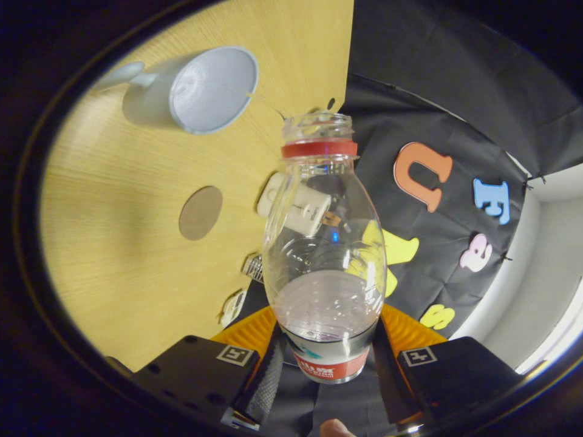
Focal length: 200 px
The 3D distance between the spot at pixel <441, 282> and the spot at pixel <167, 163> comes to 118.1 cm.
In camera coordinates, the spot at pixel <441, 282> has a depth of 76.5 cm.
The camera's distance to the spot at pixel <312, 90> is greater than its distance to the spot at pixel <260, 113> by 10.2 cm.
